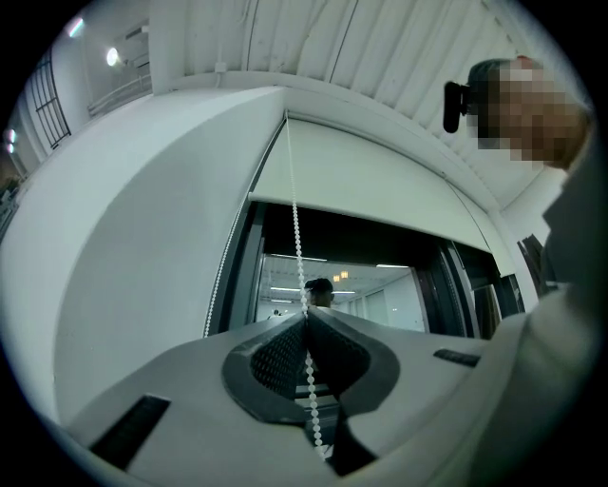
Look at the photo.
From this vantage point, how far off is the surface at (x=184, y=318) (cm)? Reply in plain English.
It's about 15.3 centimetres away.
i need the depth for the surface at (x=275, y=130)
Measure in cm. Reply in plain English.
64.0 centimetres.
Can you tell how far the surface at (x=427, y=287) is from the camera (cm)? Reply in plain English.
It's roughly 54.5 centimetres from the lens.
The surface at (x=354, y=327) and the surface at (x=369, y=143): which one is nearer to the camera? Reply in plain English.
The surface at (x=354, y=327), I think.
